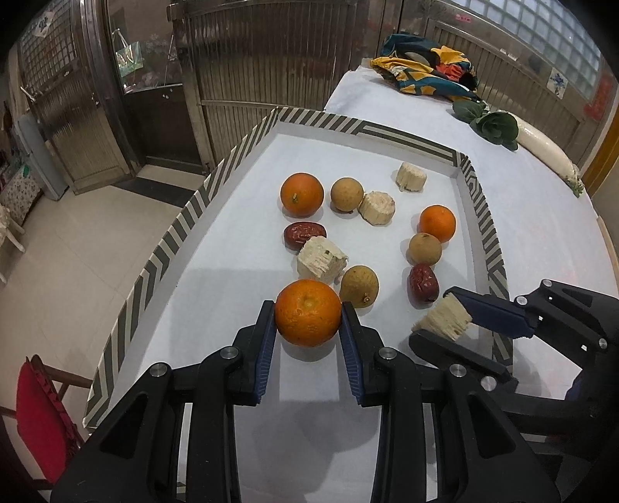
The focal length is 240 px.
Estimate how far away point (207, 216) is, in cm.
16.9
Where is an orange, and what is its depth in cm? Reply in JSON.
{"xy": [308, 308], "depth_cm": 10.4}
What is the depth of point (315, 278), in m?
0.139
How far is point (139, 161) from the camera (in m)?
1.393
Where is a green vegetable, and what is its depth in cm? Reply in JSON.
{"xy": [467, 110], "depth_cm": 34.0}
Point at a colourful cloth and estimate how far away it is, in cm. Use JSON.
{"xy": [420, 67], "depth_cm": 36.6}
